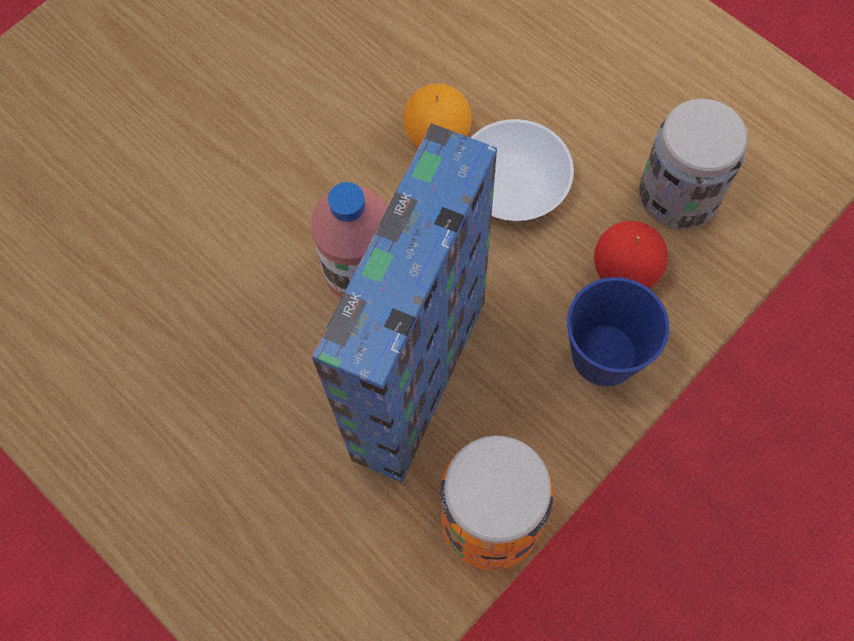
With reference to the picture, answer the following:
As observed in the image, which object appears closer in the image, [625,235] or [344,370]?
[344,370]

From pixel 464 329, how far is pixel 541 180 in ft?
0.639

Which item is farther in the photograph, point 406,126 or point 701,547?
point 701,547

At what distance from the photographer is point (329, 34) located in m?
1.064

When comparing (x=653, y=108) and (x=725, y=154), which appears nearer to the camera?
(x=725, y=154)

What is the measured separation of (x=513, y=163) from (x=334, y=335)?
16.44 inches

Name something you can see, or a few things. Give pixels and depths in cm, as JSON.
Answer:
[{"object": "box", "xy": [410, 303], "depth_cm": 65.0}, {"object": "bottle", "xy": [344, 230], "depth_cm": 84.9}]

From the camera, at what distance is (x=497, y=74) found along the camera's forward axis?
104.2 cm

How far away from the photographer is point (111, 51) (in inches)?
41.81

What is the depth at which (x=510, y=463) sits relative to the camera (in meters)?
0.754

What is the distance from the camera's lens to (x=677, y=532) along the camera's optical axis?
5.679 ft

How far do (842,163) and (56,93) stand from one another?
79.3cm

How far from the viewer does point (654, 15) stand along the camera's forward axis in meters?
1.064

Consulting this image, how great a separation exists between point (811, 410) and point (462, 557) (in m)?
1.162

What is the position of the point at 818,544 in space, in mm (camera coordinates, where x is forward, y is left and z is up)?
(1719, -662, -378)

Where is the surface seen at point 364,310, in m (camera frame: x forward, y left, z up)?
(0.649, 0.040, 0.007)

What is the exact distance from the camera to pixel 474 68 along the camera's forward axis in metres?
1.045

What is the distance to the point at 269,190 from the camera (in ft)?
3.275
